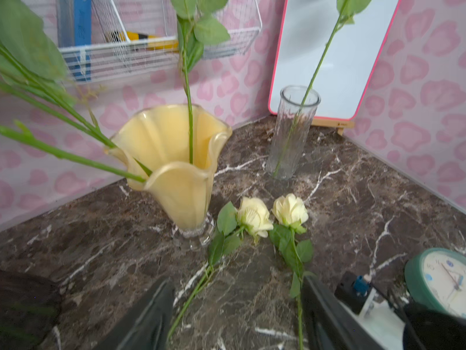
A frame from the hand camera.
### How big is the sideways gap from the hand to the cream rose at (x=252, y=215), and which way?
2.9 centimeters right to line up with the cream rose at (x=252, y=215).

### From the camera, how far is the yellow vase at (x=151, y=139)?
Roughly 28.0 centimeters.

### How far must you still advance to be level with the cream rose at (x=252, y=215)?
Approx. 23.6 centimeters.

